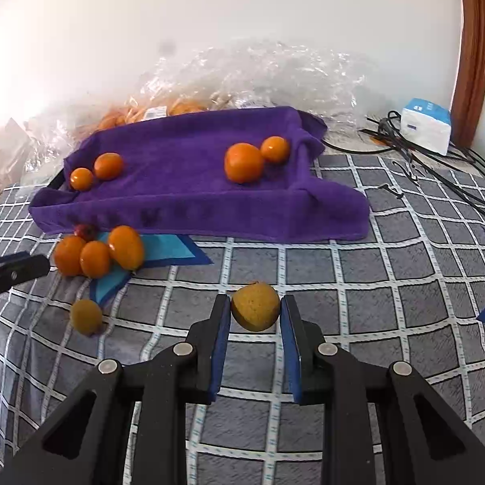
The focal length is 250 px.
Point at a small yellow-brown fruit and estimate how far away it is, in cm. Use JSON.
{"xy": [255, 302], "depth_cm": 10.8}
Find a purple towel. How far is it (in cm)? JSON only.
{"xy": [273, 211], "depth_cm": 19.2}
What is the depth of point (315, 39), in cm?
34.3
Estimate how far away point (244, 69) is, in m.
0.363
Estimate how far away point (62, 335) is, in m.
0.148
